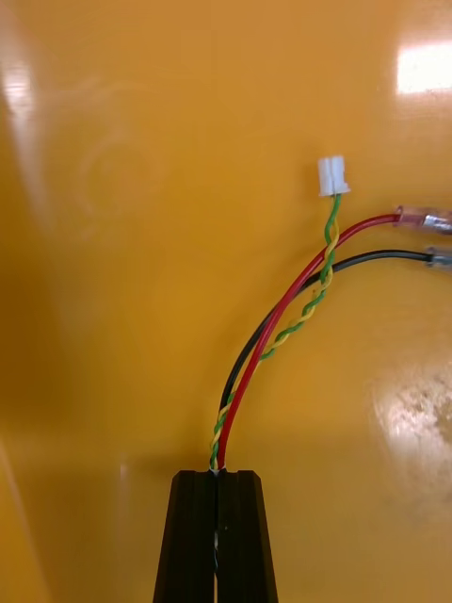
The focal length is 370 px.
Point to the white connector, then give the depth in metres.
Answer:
(330, 176), 0.084 metres

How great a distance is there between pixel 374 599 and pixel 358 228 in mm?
130

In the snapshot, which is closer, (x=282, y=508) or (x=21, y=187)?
(x=21, y=187)

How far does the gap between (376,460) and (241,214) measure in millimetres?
83

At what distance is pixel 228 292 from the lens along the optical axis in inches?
3.68

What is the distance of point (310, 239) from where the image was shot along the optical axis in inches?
3.55

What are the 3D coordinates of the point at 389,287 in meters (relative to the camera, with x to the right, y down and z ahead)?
(0.044, -0.003, 0.094)

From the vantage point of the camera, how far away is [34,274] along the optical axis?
0.298 ft

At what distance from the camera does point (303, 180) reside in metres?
0.086

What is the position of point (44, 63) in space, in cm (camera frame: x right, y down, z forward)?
(-3.6, -5.0, 7.7)

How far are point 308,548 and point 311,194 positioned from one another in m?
0.112

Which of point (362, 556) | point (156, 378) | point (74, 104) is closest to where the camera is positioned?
point (74, 104)

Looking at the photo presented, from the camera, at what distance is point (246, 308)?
95 millimetres

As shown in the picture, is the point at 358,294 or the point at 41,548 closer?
the point at 358,294

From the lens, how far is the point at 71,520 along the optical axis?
0.114 meters

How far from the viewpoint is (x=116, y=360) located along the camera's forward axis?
0.098m

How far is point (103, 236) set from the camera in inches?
3.48

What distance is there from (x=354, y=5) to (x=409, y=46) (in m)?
0.015
